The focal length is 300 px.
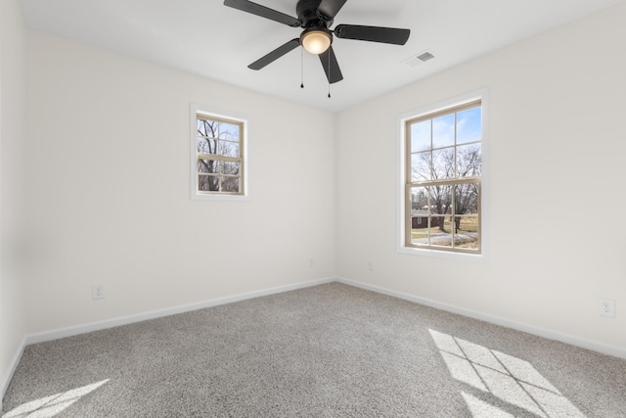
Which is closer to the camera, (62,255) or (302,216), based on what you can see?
(62,255)

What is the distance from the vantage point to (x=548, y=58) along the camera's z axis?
2588mm

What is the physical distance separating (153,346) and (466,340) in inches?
102

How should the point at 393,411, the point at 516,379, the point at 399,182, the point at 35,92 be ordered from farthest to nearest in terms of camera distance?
the point at 399,182, the point at 35,92, the point at 516,379, the point at 393,411

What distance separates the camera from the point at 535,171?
8.77ft

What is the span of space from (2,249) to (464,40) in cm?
380

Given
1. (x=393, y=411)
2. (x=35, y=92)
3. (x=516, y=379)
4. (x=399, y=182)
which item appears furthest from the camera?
(x=399, y=182)

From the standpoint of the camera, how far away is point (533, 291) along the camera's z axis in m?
2.68

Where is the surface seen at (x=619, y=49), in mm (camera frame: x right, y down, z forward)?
(2294, -1193, 2264)

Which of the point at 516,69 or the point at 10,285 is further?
the point at 516,69

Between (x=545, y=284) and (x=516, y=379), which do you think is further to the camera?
(x=545, y=284)

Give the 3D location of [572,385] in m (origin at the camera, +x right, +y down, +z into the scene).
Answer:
(1.63, 1.10, 1.89)

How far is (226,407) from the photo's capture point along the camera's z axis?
1.69m

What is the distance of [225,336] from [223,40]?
263cm

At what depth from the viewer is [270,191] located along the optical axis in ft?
13.3

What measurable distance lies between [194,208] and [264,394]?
7.24ft

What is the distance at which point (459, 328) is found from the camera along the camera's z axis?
9.20ft

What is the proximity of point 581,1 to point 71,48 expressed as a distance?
4176mm

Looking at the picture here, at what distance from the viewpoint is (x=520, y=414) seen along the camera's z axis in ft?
5.35

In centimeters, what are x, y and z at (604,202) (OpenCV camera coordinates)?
(224, -5, 232)

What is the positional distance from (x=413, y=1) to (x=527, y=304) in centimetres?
271

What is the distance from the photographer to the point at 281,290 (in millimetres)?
4090

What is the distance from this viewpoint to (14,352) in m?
2.13
